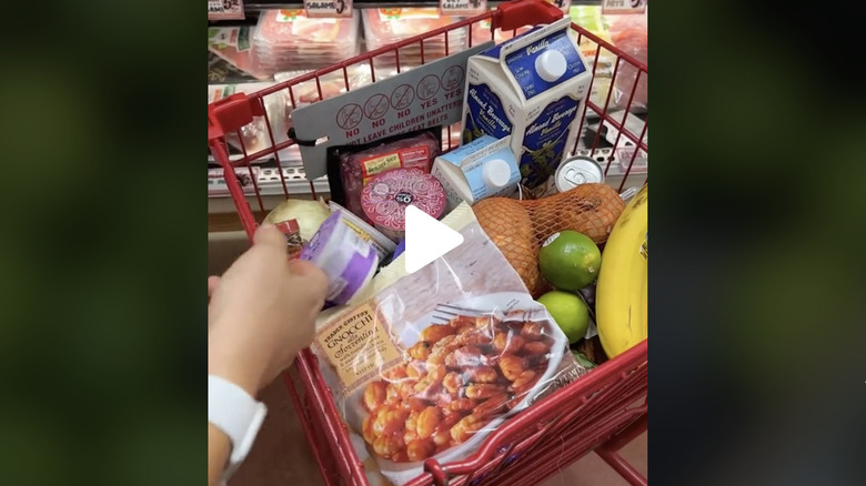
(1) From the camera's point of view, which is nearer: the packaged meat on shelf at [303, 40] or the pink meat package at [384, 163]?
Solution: pink meat package
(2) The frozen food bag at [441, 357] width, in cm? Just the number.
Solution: 19.5
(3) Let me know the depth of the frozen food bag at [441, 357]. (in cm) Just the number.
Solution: 94.7
